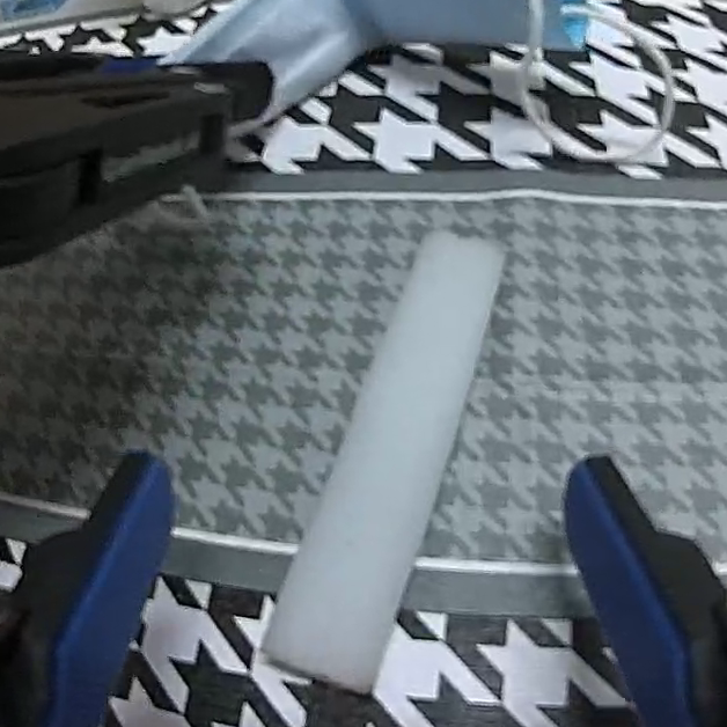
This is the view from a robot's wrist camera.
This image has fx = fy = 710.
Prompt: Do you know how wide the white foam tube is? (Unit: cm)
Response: 2.2

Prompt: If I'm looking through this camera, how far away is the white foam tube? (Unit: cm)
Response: 12.5

